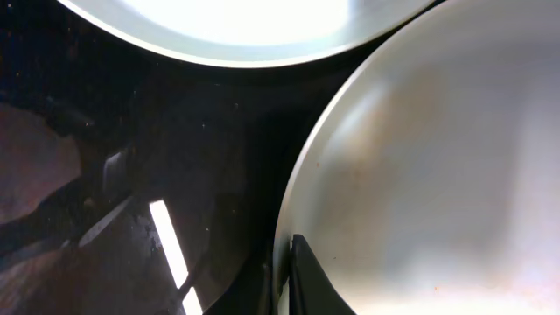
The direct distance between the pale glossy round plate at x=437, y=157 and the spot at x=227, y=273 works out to 10 cm.
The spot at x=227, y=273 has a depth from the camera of 11 cm.
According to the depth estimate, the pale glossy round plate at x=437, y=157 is 11 cm from the camera.
